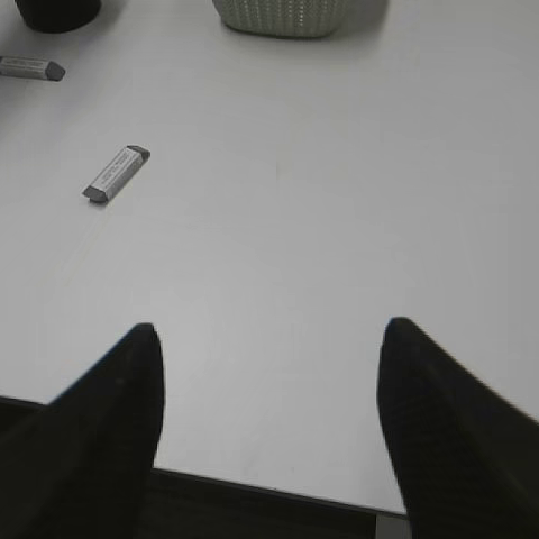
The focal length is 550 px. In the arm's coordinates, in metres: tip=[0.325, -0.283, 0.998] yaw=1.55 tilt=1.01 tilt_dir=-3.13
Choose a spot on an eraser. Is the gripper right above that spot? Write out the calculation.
Eraser: pixel (112, 179)
Where the gripper would land: (291, 517)
Gap right in the picture ≈ -0.127 m
Gap up in the picture ≈ 0.233 m
Picture right, in the arm's axes = (cos(yaw), sin(yaw)) = (cos(1.55), sin(1.55)) = (0.021, 1.000)
Picture up, in the arm's axes = (-sin(yaw), cos(yaw)) = (-1.000, 0.021)
Move = gap right × picture right + gap up × picture up = -0.127 × (0.021, 1.000) + 0.233 × (-1.000, 0.021) = (-0.236, -0.122) m
Target = tip + move = (0.325, -0.283) + (-0.236, -0.122) = (0.089, -0.405) m
Length of the move = √((-0.236)² + (-0.122)²) = 0.266 m
Lined up (within 0.02 m)? 0.266 ≥ 0.02, so no
